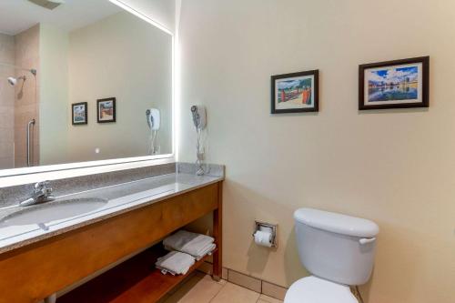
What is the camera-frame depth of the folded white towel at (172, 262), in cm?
157.4
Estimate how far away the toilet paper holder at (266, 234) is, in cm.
166.6
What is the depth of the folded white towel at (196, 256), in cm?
173.1
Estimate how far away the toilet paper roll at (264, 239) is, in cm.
161.0
